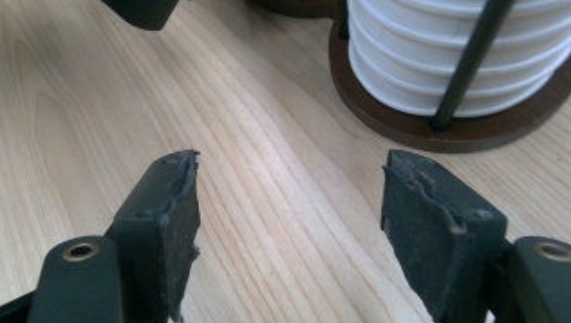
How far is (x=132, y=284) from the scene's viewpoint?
67 mm

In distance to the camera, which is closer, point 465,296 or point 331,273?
point 465,296

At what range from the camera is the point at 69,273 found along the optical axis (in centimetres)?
5.9

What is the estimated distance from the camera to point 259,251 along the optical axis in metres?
0.171

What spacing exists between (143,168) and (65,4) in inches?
6.24

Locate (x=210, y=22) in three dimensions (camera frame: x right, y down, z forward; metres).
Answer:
(-0.046, -0.084, 0.234)

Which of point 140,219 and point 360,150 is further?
point 360,150

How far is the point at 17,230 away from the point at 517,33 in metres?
0.236

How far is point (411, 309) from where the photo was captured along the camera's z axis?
5.99 inches

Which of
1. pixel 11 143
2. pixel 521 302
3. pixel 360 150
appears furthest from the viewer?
pixel 11 143

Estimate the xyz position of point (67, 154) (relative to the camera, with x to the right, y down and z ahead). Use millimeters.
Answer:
(-122, -4, 211)

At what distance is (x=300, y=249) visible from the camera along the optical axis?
0.168m

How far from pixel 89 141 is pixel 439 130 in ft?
0.589

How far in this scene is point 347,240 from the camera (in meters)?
0.167

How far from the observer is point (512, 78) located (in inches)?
5.78

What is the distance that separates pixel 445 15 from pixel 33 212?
0.210 metres

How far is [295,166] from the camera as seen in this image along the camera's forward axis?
0.185 meters

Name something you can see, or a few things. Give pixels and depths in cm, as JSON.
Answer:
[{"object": "cups", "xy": [463, 24], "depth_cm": 12.4}]
